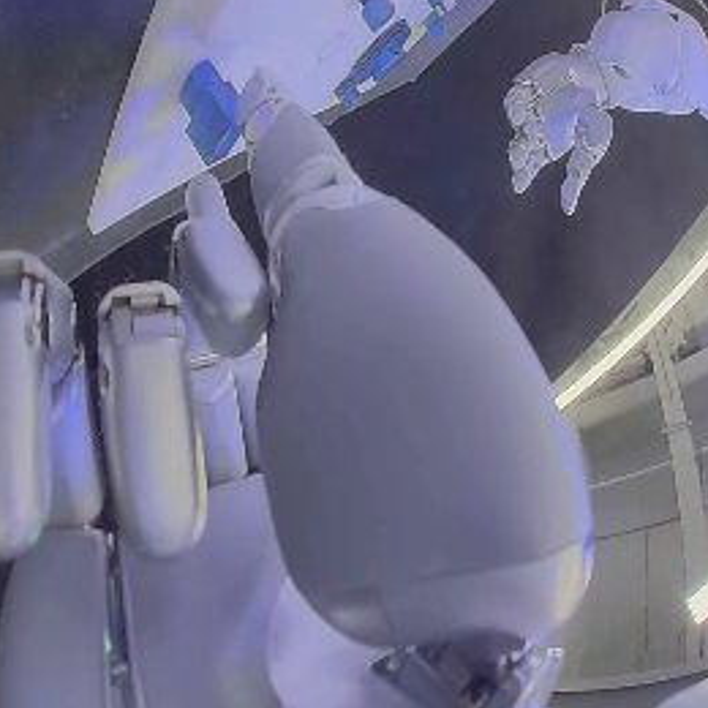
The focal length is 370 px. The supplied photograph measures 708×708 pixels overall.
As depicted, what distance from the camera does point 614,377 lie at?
2.61 meters

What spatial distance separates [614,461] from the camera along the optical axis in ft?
8.37

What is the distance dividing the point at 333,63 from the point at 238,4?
0.17m

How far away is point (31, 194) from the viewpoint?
94 millimetres

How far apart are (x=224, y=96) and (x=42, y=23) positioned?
0.221 ft

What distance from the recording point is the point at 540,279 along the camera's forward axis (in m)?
1.21

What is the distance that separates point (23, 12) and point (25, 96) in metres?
0.03

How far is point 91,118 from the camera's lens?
91 mm

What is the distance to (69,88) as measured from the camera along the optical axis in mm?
72

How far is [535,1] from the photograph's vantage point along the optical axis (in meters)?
0.63

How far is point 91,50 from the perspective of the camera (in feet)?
0.22

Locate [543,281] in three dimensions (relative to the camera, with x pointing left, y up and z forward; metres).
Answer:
(-0.679, 0.179, 1.216)

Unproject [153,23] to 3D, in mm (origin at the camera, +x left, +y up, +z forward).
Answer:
(57, 74, 76)

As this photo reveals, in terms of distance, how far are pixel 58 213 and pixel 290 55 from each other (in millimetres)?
131

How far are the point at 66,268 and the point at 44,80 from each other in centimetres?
13.4

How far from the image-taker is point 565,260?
1174mm

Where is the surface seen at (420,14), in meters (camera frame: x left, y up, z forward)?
(-0.072, 0.252, 0.281)
